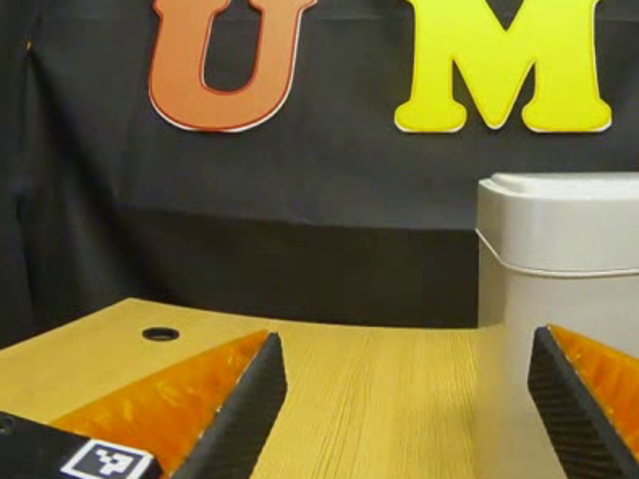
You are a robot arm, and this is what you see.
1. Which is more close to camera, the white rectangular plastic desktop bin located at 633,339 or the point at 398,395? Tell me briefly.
the white rectangular plastic desktop bin located at 633,339
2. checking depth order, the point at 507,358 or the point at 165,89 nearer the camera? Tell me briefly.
The point at 507,358, I think.
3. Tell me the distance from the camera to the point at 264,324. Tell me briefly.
Somewhere near 77.5 centimeters.
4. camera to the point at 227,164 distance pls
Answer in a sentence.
It's about 80.1 centimeters away.
